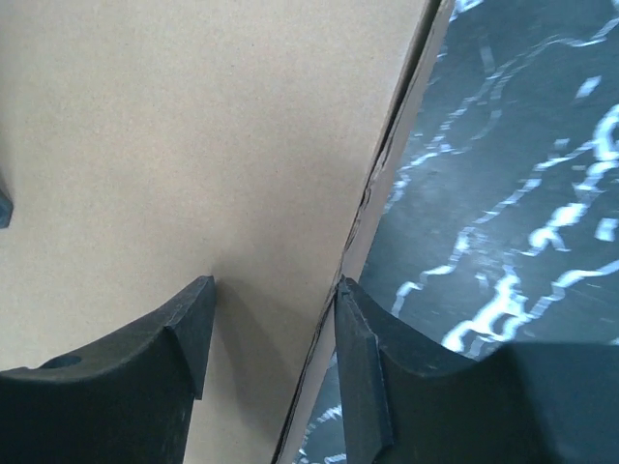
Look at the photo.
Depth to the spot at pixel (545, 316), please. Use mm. 218
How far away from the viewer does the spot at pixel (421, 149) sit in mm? 216
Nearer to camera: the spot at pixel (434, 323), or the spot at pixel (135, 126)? spot at pixel (135, 126)
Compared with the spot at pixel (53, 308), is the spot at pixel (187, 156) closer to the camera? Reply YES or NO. YES
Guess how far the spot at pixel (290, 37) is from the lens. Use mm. 139
